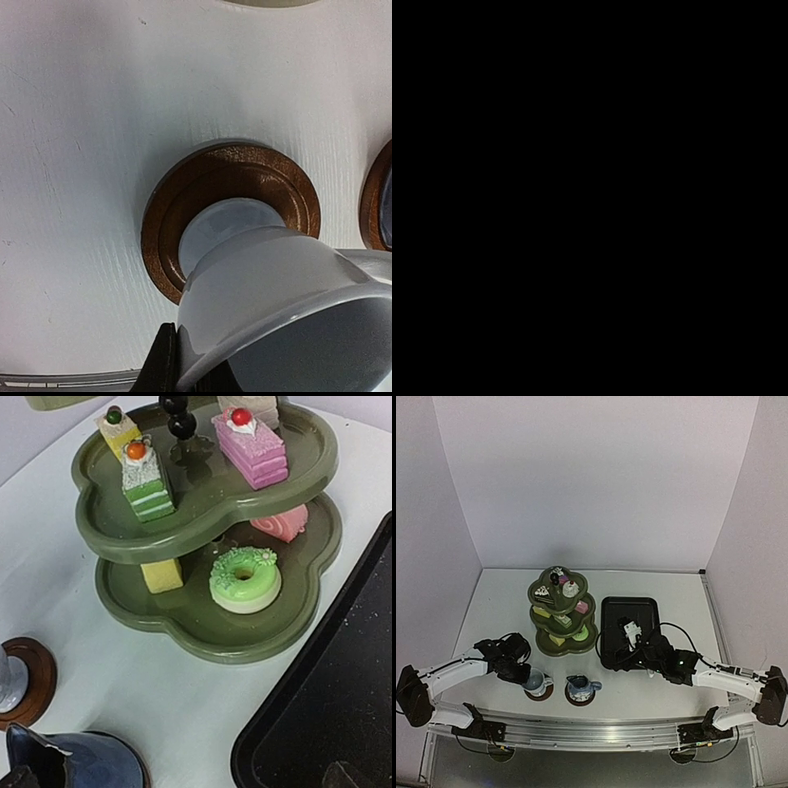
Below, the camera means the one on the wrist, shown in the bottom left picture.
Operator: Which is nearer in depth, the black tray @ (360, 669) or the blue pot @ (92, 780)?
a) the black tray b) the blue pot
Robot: b
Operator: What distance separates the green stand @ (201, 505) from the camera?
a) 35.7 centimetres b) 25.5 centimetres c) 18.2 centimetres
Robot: b
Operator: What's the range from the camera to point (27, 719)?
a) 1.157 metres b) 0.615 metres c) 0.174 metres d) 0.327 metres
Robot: d
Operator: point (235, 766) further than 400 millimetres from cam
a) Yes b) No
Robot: b
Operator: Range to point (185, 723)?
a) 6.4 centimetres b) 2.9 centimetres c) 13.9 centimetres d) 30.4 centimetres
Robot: d
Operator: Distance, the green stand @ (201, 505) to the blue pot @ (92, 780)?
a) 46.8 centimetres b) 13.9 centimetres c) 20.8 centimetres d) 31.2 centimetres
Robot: c
